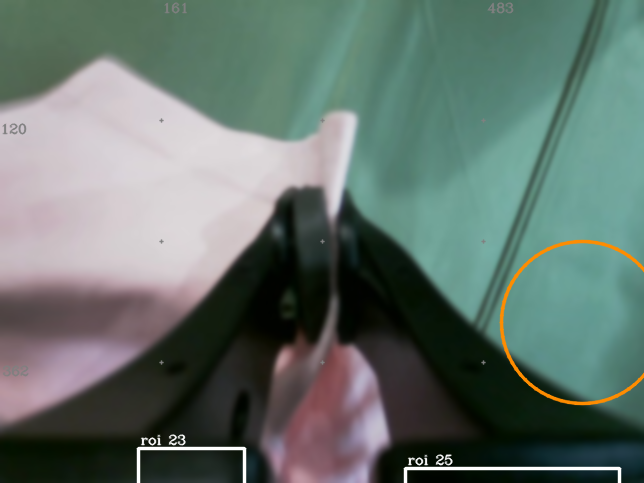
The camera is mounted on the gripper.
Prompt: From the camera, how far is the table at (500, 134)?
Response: I'd estimate 21.9 centimeters.

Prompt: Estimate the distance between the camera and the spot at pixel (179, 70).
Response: It's about 17.7 centimeters away.

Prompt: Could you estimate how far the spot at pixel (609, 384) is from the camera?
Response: It's 23.7 centimeters away.

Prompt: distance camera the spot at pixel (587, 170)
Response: About 23.2 centimeters from the camera.

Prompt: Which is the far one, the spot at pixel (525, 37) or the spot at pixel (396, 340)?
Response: That's the spot at pixel (525, 37).

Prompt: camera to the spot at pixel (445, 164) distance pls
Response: Around 21.0 centimeters.

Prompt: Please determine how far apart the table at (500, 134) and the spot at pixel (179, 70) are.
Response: 18.1 centimeters

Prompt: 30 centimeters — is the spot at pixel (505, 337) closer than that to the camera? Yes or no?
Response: Yes

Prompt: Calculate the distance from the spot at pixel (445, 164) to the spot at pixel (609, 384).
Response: 18.4 centimeters or so.

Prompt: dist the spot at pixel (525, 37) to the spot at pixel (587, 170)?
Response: That's roughly 9.2 centimeters.

